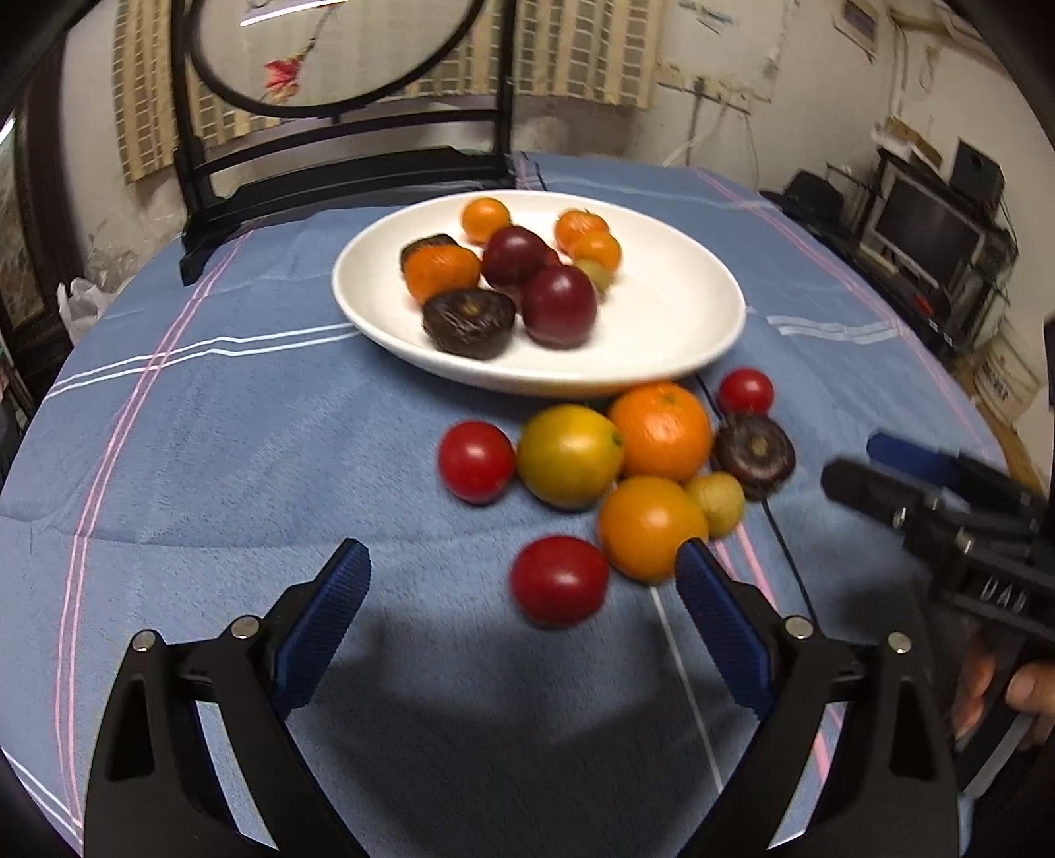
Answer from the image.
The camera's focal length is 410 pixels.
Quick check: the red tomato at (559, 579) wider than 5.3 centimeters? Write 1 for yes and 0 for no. 0
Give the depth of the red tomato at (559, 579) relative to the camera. Its depth is about 116 millimeters.
